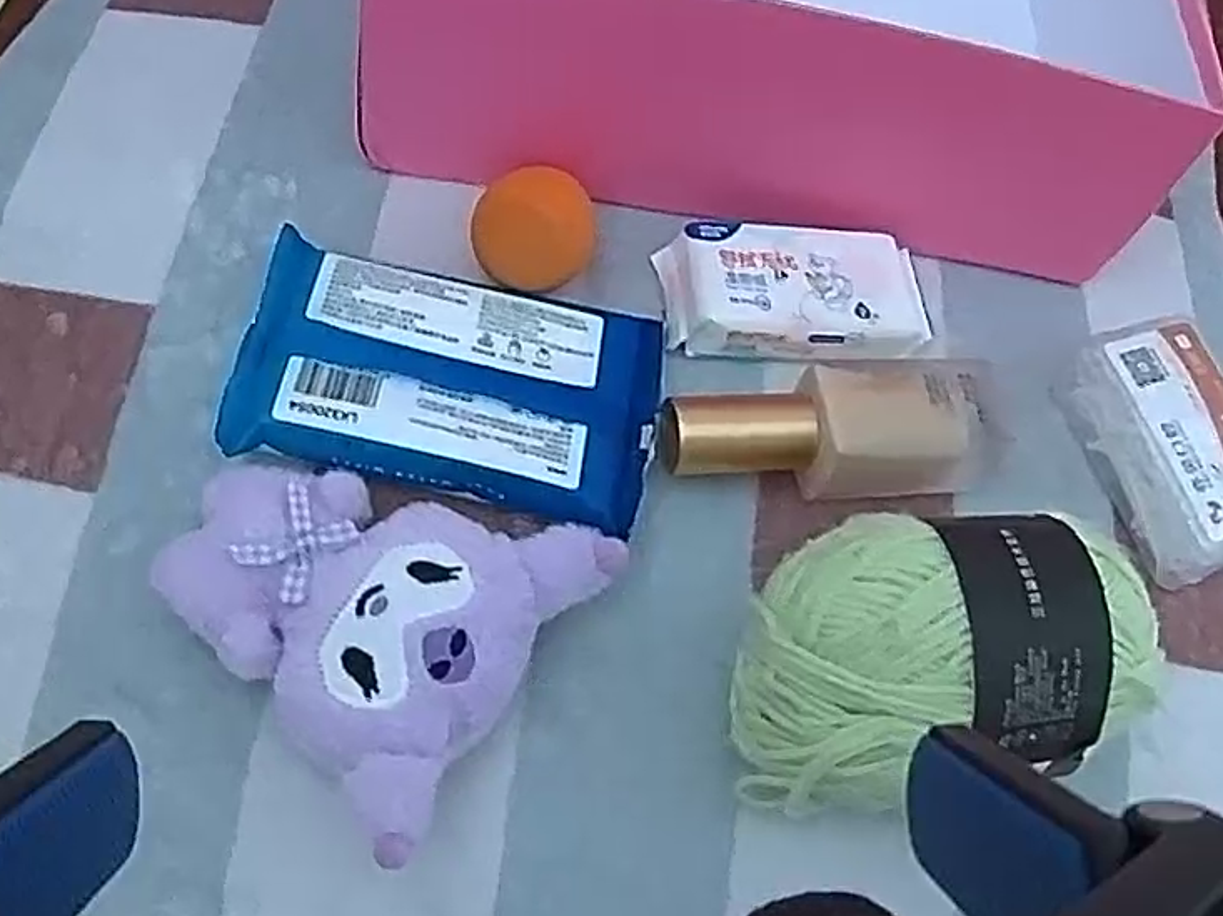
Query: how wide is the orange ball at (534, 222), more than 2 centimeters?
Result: Yes
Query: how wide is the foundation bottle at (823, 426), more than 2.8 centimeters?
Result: Yes
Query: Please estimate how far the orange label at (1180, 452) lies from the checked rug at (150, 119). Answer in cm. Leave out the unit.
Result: 38.1
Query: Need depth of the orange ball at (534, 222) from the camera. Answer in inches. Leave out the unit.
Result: 15.0
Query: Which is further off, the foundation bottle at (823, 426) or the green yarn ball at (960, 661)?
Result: foundation bottle
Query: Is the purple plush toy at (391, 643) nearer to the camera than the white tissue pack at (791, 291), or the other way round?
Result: purple plush toy
